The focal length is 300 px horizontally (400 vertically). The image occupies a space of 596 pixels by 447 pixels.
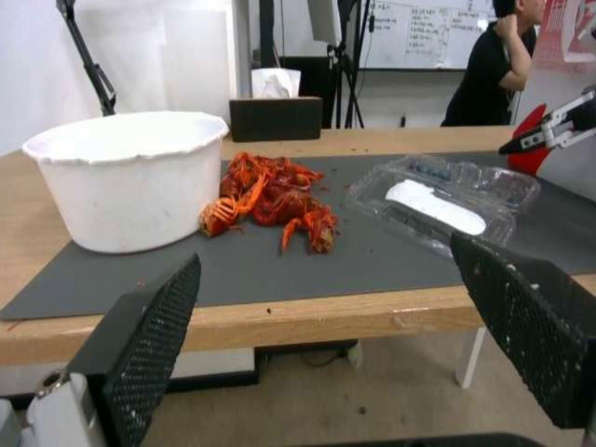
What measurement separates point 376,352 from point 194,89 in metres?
1.058

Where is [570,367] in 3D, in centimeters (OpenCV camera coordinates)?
(6.0, 2.3, 6.6)

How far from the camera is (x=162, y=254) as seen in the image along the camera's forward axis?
34.5cm

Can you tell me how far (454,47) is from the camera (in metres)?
2.658

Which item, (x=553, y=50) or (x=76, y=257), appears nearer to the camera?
(x=76, y=257)

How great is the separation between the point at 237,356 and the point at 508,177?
3.264 feet

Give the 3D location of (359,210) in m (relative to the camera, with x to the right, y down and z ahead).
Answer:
(0.087, -0.017, 0.424)

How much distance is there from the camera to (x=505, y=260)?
88 millimetres

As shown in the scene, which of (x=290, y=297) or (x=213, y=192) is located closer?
(x=290, y=297)

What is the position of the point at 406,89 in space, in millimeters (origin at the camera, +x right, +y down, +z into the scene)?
(1085, -1024, 2999)

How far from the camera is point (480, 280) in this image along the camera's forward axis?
0.325 ft

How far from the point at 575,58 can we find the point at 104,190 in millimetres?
638

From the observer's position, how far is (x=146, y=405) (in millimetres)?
80

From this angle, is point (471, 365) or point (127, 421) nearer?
point (127, 421)

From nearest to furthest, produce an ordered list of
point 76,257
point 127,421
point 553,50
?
point 127,421
point 76,257
point 553,50

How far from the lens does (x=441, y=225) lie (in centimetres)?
36.4

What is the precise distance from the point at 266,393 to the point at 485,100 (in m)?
1.762

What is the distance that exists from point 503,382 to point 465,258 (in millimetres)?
1422

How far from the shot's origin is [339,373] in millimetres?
1231

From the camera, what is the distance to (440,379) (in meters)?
1.211

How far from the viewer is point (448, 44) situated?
264.6 cm

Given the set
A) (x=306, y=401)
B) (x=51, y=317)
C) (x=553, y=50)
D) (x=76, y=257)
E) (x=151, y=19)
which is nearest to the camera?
(x=51, y=317)

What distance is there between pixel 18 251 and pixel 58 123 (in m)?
0.578
